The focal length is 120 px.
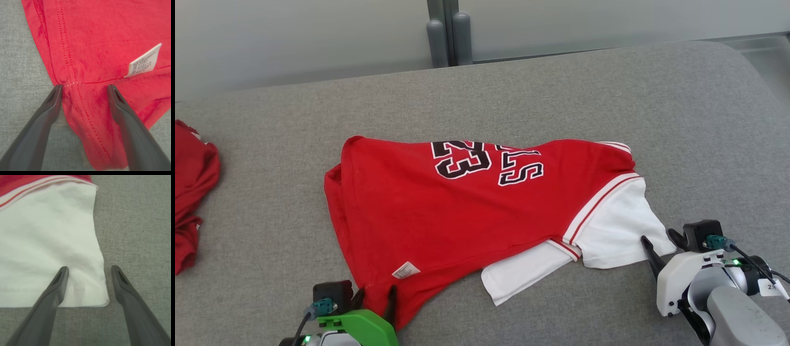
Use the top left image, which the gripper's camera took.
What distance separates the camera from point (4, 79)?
0.312 feet

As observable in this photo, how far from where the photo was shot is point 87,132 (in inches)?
3.79

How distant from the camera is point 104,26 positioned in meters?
0.119

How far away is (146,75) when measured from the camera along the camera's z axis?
4.49 inches

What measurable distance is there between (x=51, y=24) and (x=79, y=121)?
9.6 cm

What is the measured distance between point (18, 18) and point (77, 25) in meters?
0.062

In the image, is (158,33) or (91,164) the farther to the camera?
(158,33)

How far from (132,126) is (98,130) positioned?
0.037 meters

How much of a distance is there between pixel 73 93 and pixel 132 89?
0.055 m

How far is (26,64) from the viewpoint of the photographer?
0.101 m

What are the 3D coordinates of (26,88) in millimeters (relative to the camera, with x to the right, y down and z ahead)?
(-51, 2, 97)

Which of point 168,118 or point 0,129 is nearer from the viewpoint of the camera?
point 0,129

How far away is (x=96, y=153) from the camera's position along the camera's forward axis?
0.095 m

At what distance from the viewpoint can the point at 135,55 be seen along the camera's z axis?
11.7 cm

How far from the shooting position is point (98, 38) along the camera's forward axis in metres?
0.116

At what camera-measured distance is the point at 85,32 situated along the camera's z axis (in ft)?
0.377

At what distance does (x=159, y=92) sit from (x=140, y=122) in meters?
0.060

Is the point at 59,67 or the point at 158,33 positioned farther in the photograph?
the point at 158,33

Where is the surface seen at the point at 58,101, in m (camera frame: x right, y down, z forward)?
(-0.020, 0.011, 0.084)

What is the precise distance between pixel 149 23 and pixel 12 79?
0.149 meters

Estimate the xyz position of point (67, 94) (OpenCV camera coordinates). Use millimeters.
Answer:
(-16, 8, 102)
